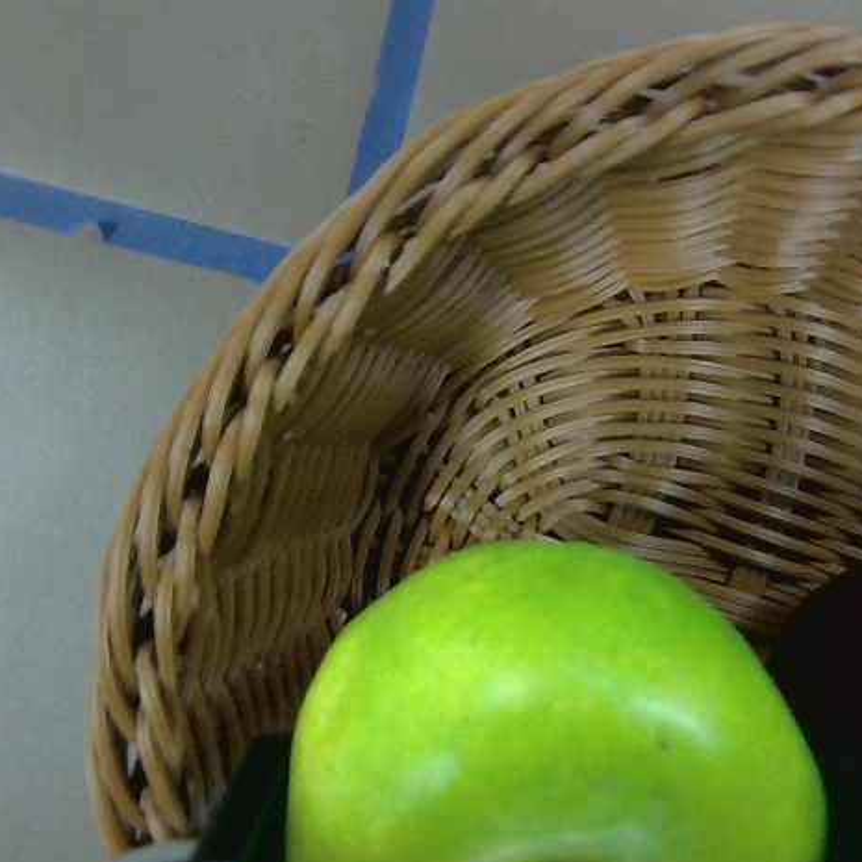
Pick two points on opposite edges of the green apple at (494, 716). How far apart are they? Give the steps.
Real span: about 7.3 cm
Opposite edges: (301, 716), (792, 716)
Span in pixels = 792 - 301 = 491 px
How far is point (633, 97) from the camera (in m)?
0.141
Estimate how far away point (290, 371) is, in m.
0.140
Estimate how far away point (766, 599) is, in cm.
20.9
